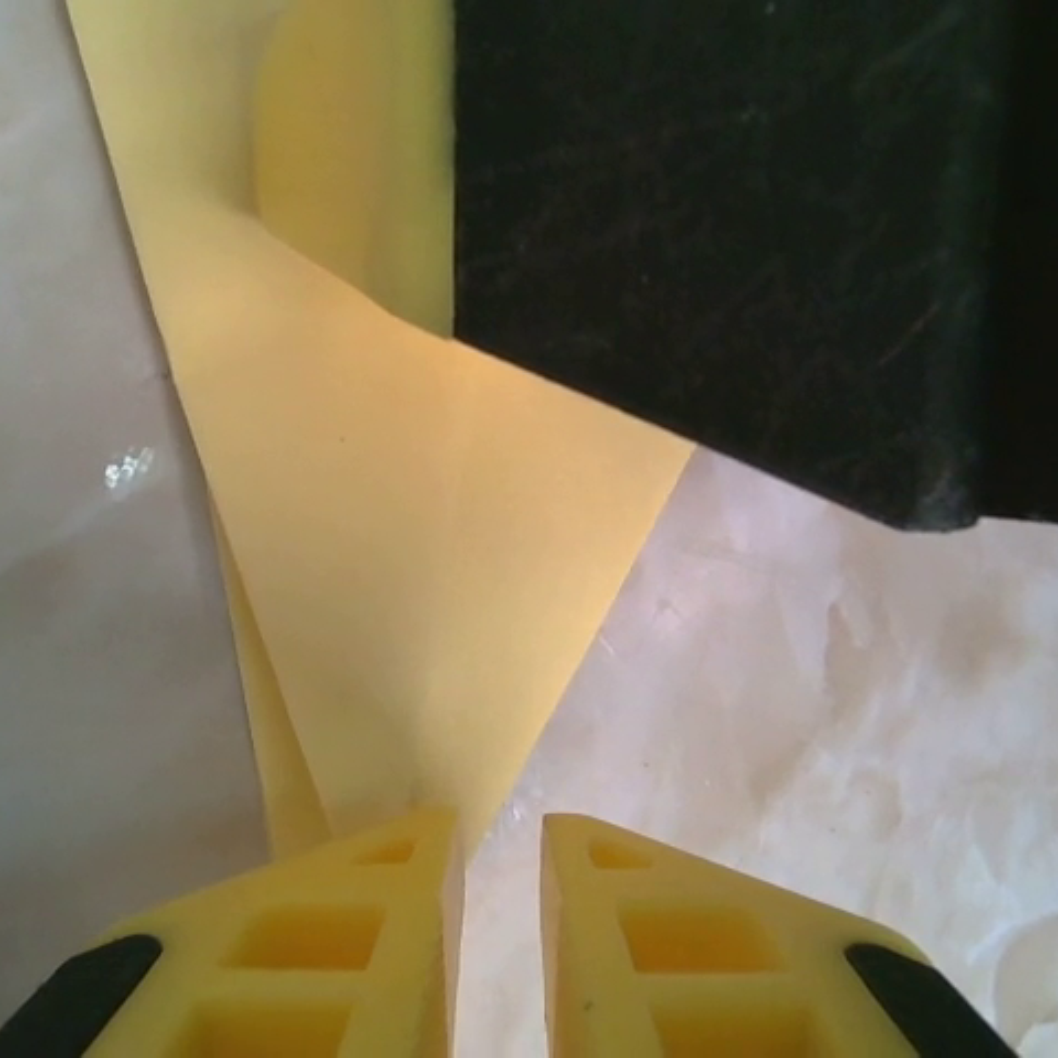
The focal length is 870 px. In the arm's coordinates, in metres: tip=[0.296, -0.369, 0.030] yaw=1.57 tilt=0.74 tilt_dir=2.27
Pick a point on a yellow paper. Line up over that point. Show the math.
Yellow paper: pixel (437, 516)
Where the gripper would land: (443, 819)
Offset right in the picture ≈ -0.001 m
Offset up in the picture ≈ 0.036 m
Picture right, in the arm's axes = (cos(yaw), sin(yaw)) = (cos(1.57), sin(1.57)) = (0.001, 1.000)
Picture up, in the arm's axes = (-sin(yaw), cos(yaw)) = (-1.000, 0.001)
Move = offset right × picture right + offset up × picture up = -0.001 × (0.001, 1.000) + 0.036 × (-1.000, 0.001) = (-0.036, -0.001) m
Goal = tip + move = (0.296, -0.369) + (-0.036, -0.001) = (0.260, -0.370) m
Distance to move = √((-0.036)² + (-0.001)²) = 0.036 m
Lined up before the move (within 0.02 m)? 0.036 ≥ 0.02, so no
